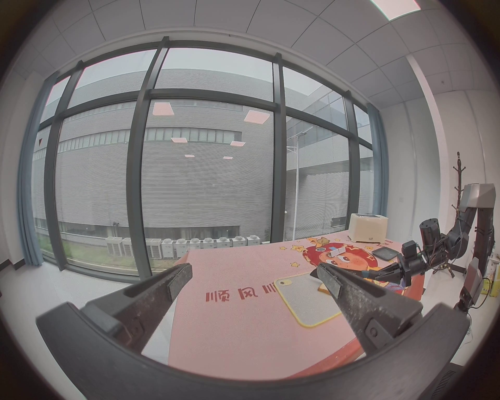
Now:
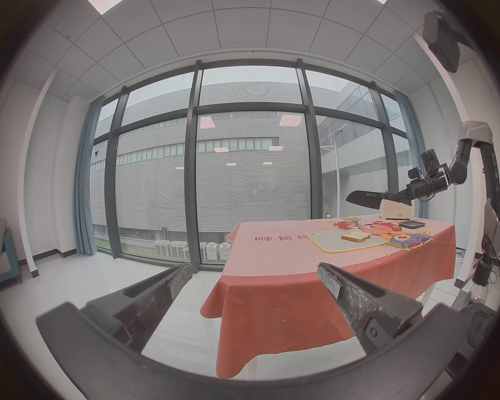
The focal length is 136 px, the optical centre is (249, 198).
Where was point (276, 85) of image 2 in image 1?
[248, 77]
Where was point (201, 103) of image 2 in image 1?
[158, 86]
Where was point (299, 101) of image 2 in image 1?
[270, 99]
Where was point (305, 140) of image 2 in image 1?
[271, 141]
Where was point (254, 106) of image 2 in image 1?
[219, 96]
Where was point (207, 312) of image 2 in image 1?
out of view
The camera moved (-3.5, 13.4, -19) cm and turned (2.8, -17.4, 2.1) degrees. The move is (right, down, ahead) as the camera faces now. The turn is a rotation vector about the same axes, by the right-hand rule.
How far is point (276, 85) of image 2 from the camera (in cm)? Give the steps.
Match in image 1: (248, 77)
Lens distortion: too large to triangulate
Depth by eye ≈ 150.9 cm
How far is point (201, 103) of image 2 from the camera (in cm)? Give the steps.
Match in image 1: (158, 86)
Lens distortion: too large to triangulate
Depth by eye ≈ 153.7 cm
